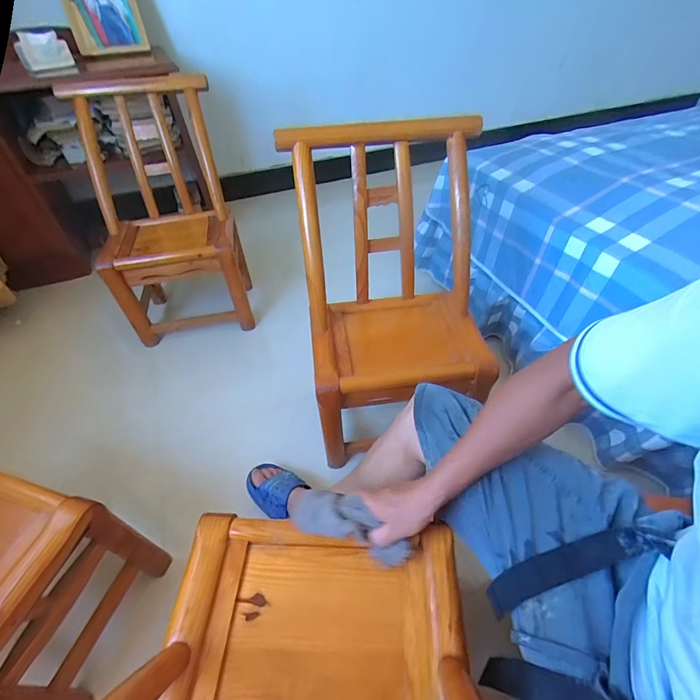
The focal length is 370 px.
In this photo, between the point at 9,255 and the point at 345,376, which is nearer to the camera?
the point at 345,376

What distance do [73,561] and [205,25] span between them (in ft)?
5.921

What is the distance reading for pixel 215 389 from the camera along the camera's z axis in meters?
1.295

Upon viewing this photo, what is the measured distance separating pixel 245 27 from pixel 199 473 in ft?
5.149

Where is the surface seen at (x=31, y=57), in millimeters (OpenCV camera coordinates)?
(-966, -889, 1131)

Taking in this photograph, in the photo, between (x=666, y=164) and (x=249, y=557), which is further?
(x=666, y=164)

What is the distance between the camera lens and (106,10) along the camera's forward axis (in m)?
1.229

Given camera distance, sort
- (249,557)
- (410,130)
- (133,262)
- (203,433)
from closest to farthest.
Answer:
(249,557), (410,130), (133,262), (203,433)

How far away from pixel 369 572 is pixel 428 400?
26.0 cm

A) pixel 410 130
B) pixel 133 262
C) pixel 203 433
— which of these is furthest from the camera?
pixel 203 433

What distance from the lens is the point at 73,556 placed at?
618 mm

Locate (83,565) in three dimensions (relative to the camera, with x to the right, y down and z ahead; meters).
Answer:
(-0.450, 0.362, 0.641)

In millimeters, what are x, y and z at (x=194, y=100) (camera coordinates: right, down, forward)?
(-454, -728, 1084)

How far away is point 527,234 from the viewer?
97.2cm

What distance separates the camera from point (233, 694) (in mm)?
446

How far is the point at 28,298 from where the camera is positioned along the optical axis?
1.353 m

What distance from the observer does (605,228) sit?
83.6 centimetres

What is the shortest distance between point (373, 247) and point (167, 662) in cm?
76.2

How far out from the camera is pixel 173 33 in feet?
5.223

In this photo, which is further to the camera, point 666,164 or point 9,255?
point 9,255

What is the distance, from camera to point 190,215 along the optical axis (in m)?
1.211

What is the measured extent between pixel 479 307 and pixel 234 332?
846 mm

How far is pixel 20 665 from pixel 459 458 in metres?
0.688
